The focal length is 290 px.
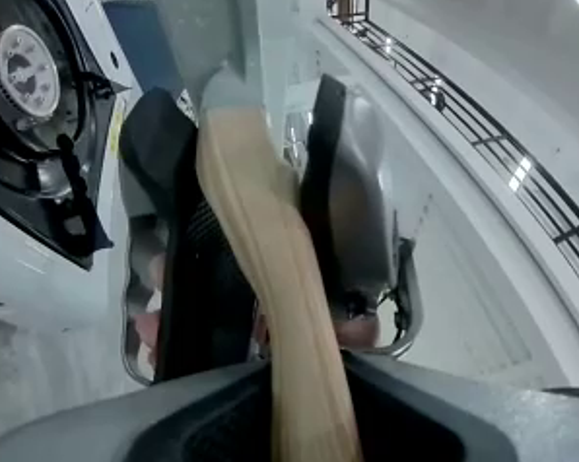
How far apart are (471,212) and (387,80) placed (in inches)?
70.18

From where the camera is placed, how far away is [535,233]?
5.203ft

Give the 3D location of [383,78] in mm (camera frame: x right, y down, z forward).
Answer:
(1021, -1682, 2878)

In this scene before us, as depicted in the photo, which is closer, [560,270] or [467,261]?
[560,270]

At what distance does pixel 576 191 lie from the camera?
2105mm

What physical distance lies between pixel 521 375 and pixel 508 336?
14.18 inches

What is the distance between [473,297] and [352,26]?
502.0cm

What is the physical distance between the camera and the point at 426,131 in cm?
238.6

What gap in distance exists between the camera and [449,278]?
2705 millimetres

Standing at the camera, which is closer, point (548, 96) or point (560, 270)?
point (560, 270)

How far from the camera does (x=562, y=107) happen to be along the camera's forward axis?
8.170 feet

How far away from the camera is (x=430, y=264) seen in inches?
120.70

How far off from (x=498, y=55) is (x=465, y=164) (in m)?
2.945

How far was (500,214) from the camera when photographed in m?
1.807

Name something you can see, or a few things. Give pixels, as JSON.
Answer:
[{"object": "wooden handle", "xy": [274, 288]}]

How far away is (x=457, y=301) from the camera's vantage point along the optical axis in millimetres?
2675

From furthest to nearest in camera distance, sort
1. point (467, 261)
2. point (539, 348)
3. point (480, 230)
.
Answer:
point (467, 261) → point (480, 230) → point (539, 348)

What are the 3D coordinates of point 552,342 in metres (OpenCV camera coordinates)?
(1.536, 0.690, 1.298)
